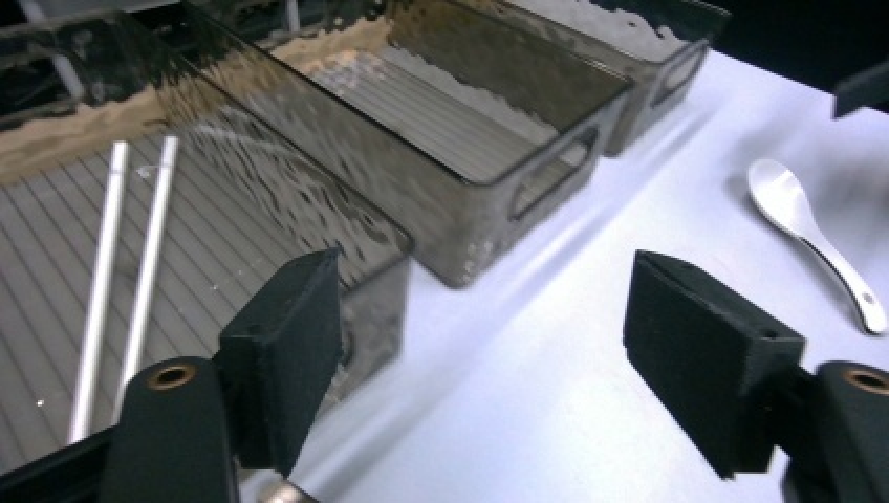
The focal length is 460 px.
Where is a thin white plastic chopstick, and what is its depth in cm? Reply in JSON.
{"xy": [116, 191], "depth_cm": 27.4}
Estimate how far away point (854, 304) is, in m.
0.27
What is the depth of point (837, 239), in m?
0.31
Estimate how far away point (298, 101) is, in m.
0.26
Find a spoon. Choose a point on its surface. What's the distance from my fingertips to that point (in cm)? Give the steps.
Where the fingertips would meet: at (483, 282), depth ≈ 11.4 cm
Spoon: at (776, 187), depth ≈ 32.3 cm
Forward = object depth − fingertip depth = 32.3 − 11.4 = 20.9 cm
Right of the fingertips ≈ 22.8 cm
Down from the fingertips ≈ -5.4 cm
Total distance = √(forward² + right² + down²) = √(20.9² + 22.8² + (-5.4)²) = 31.4 cm
